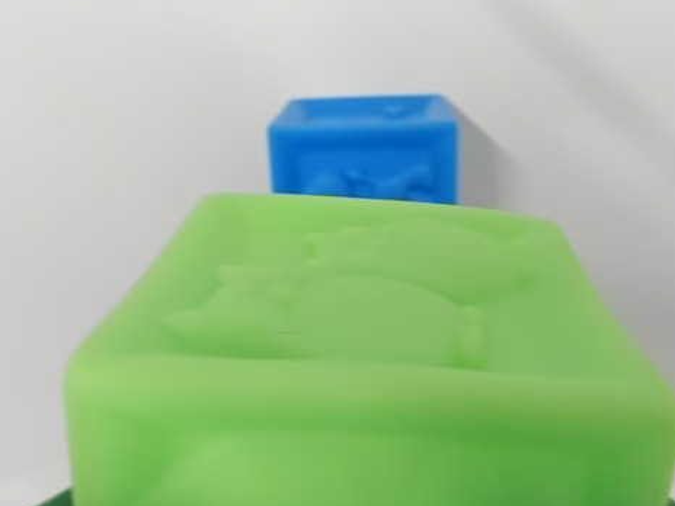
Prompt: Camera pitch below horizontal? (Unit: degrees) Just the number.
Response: 72

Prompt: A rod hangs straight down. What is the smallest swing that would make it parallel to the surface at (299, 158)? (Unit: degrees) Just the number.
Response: 81

